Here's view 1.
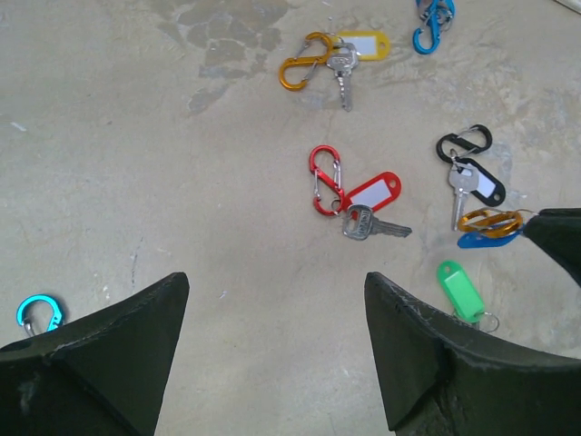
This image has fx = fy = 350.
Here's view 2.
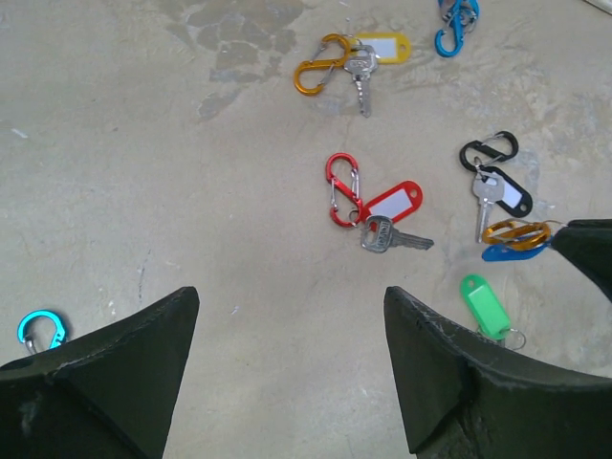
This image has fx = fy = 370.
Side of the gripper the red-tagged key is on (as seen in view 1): right
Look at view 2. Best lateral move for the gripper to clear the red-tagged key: left.
